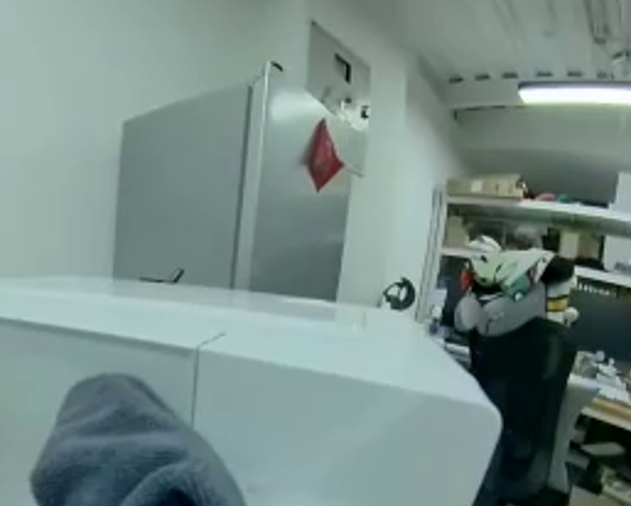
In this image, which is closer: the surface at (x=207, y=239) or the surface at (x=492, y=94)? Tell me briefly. The surface at (x=207, y=239), it seems.
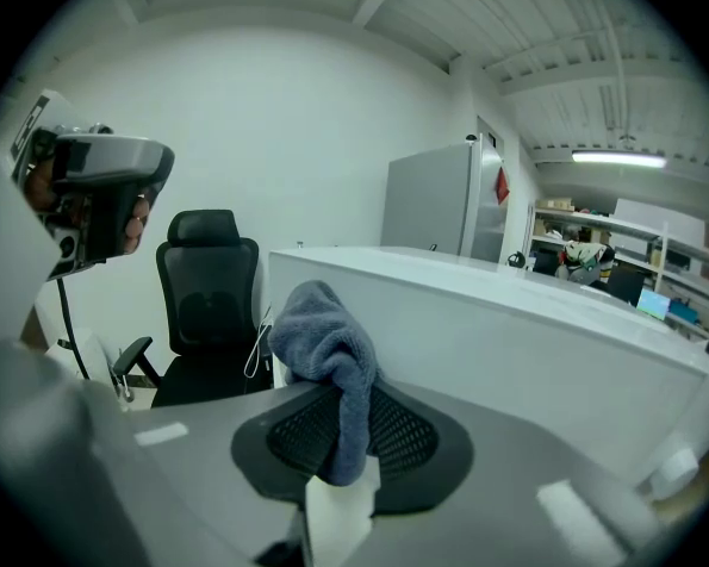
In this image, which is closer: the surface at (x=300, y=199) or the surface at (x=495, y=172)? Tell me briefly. The surface at (x=495, y=172), it seems.
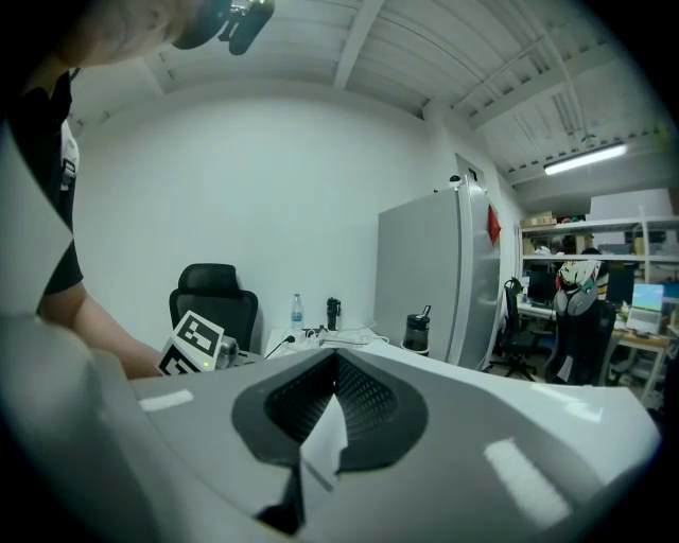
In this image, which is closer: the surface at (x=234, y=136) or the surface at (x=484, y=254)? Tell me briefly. The surface at (x=484, y=254), it seems.
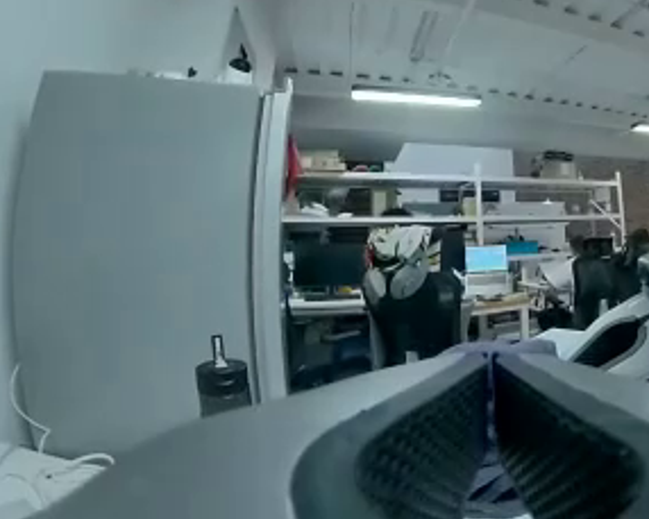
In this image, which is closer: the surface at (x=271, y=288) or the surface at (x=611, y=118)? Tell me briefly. The surface at (x=271, y=288), it seems.
